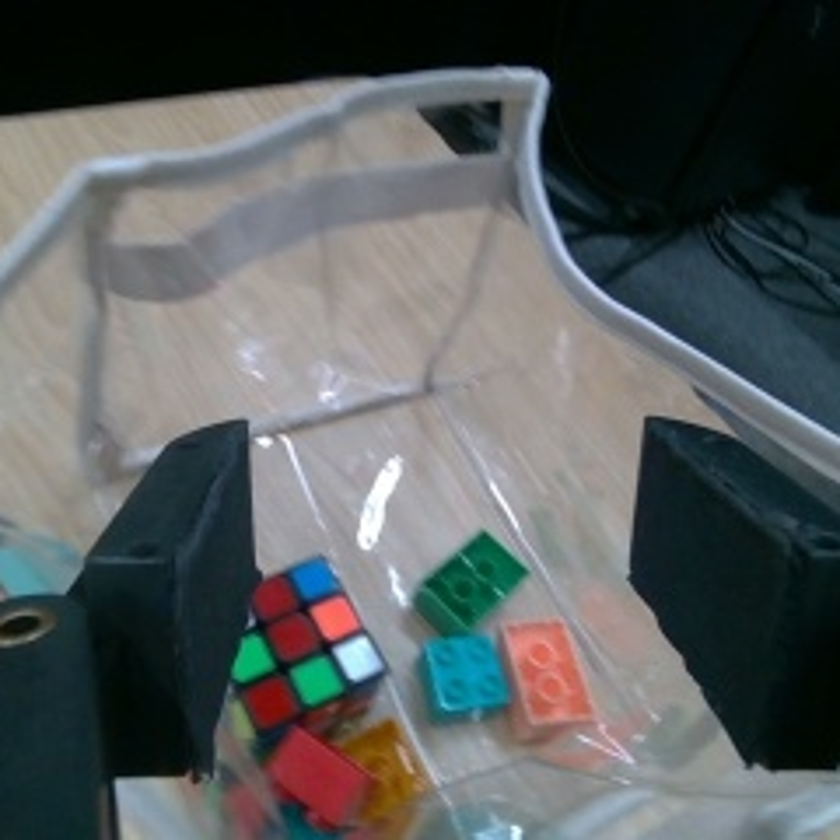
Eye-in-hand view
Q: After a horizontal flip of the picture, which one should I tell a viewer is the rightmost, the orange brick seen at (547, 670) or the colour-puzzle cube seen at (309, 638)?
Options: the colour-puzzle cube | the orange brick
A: the colour-puzzle cube
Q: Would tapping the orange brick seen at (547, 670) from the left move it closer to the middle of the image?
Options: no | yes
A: no
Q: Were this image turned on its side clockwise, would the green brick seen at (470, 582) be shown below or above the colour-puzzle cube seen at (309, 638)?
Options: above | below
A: below
